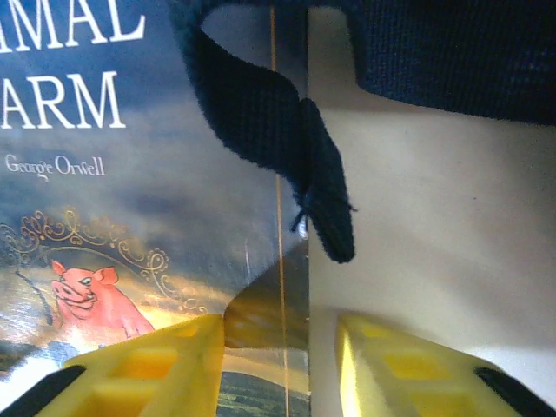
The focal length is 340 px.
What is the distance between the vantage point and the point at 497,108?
0.215 ft

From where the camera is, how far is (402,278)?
85mm

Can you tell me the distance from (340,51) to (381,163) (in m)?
0.027

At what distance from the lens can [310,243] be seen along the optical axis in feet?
0.294

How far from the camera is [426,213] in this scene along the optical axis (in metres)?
0.079

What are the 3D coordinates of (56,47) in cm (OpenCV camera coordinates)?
(-5.4, -4.0, 8.4)

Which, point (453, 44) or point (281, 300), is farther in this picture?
point (281, 300)

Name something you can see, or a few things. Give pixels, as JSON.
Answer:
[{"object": "dark strap", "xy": [261, 114]}]

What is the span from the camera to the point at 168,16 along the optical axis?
74mm

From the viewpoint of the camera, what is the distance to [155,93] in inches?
3.20

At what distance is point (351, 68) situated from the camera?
7.5cm

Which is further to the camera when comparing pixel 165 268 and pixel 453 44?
pixel 165 268

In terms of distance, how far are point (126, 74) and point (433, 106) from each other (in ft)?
0.231

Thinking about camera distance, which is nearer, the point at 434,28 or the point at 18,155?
the point at 434,28

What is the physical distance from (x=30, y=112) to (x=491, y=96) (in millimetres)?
112

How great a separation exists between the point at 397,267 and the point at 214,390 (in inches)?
2.15

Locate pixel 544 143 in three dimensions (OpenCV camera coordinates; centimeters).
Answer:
(5.4, -1.3, 6.8)

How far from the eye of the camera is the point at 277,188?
0.084 meters
